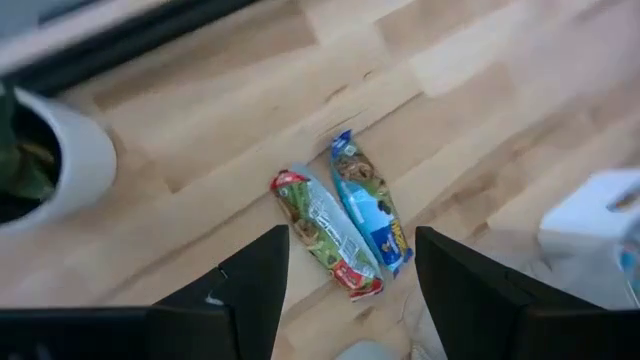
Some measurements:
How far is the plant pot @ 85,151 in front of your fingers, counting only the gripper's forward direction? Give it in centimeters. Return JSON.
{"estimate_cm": 8.2}
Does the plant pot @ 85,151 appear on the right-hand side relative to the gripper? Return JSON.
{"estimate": false}
